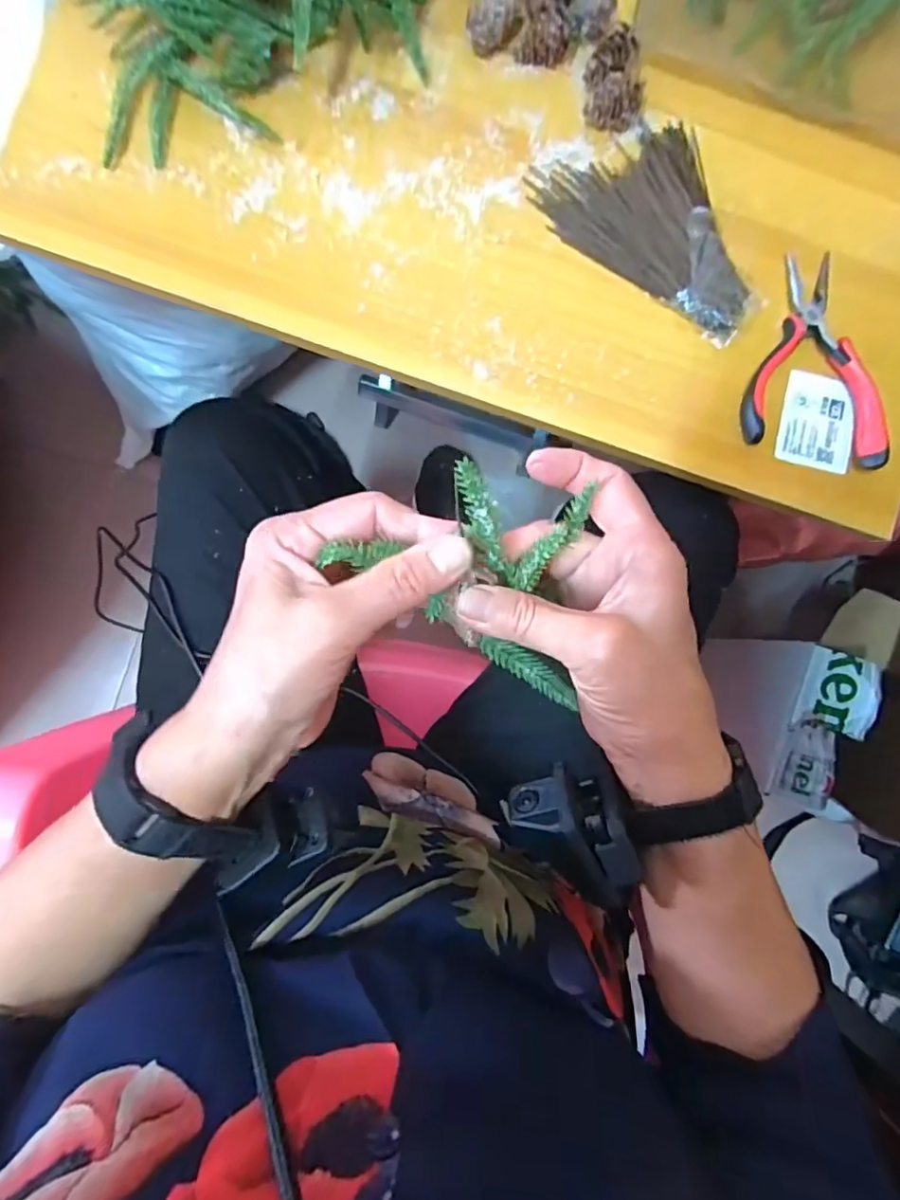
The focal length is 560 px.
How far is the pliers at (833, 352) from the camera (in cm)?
35.1
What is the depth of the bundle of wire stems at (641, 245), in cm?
34.9
